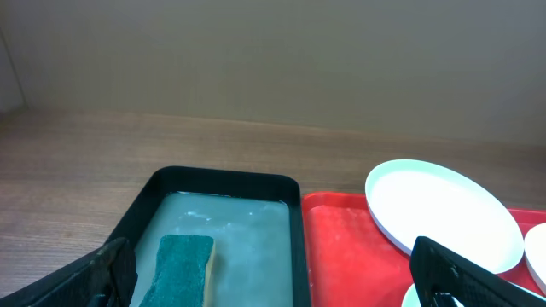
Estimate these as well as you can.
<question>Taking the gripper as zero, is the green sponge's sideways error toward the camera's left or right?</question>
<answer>Left</answer>
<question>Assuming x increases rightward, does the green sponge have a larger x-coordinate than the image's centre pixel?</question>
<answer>No</answer>
